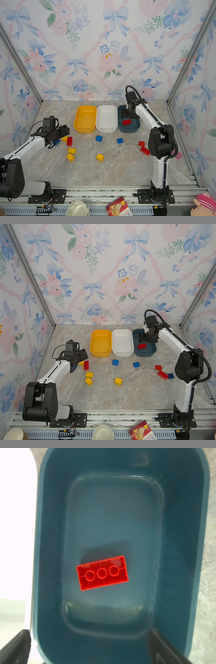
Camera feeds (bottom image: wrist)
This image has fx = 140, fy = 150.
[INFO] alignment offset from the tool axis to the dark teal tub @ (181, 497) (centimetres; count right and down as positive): 10.6, -7.3
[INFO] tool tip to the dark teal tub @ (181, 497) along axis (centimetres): 10.7
